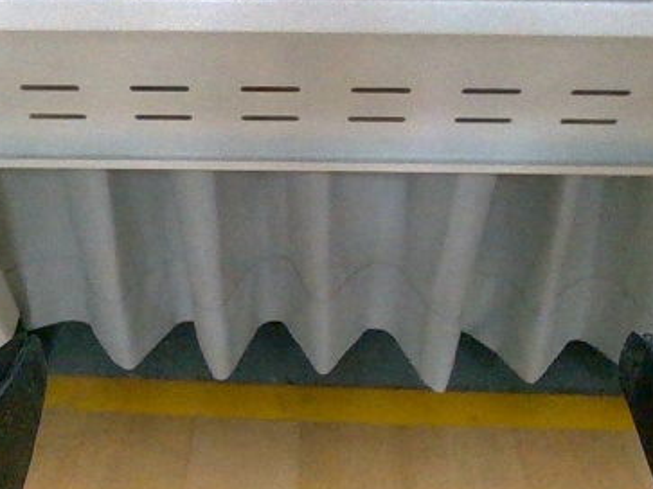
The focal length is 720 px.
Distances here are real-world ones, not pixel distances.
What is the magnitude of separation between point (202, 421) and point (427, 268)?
29.4cm

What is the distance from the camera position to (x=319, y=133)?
59.4cm

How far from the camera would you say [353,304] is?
0.78 m

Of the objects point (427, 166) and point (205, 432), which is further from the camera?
point (205, 432)

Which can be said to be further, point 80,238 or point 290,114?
point 80,238

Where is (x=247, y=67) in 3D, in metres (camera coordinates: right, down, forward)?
(-0.061, -0.136, 0.541)

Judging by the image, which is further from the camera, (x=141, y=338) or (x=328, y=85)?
(x=141, y=338)

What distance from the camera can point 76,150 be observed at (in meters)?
0.57

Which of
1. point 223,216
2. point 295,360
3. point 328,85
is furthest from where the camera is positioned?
point 295,360

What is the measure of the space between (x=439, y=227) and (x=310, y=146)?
6.78 inches

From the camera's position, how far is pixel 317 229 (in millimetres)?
693

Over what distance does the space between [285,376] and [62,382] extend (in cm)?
25.7

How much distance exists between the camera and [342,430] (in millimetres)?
797

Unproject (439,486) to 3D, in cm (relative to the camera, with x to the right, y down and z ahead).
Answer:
(11.2, 24.2, 75.3)

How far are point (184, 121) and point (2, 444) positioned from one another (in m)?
0.50

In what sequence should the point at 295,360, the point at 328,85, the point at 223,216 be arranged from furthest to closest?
the point at 295,360 > the point at 223,216 > the point at 328,85

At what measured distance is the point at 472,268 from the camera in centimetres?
71.6

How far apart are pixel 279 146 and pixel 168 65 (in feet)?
0.38

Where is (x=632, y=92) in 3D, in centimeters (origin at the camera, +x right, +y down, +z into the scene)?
(24.4, -12.2, 58.9)

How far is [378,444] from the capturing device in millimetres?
786

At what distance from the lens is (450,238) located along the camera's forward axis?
2.283ft

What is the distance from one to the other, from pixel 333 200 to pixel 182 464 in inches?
12.45

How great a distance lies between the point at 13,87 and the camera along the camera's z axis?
0.53 meters
